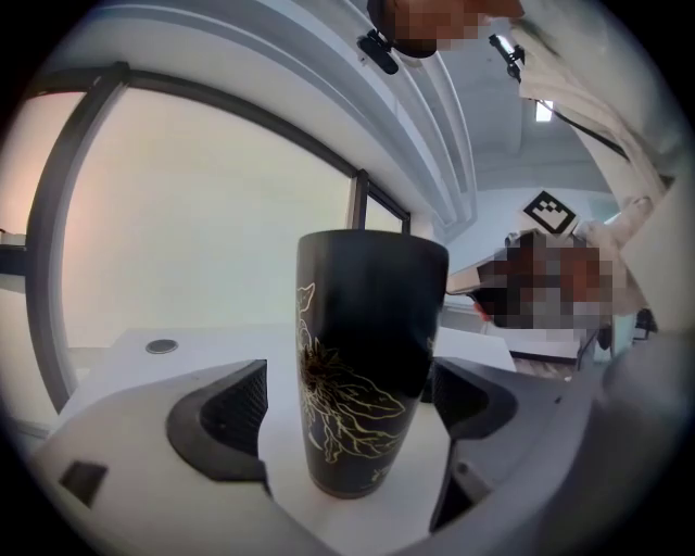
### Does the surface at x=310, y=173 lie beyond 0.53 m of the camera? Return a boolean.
true

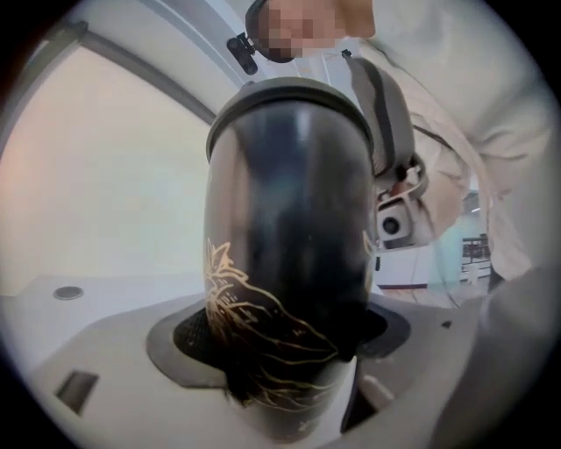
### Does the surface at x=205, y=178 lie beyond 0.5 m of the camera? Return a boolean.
true

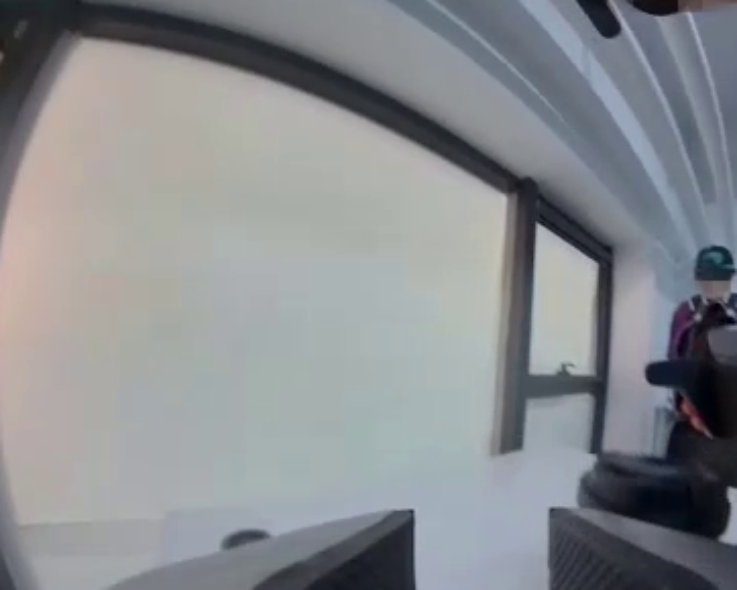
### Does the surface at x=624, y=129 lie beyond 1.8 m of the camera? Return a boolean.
false

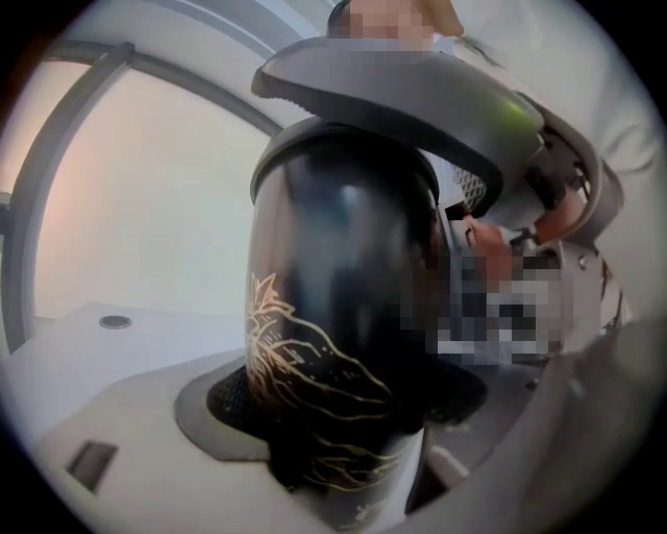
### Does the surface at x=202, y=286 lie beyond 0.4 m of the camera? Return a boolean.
true

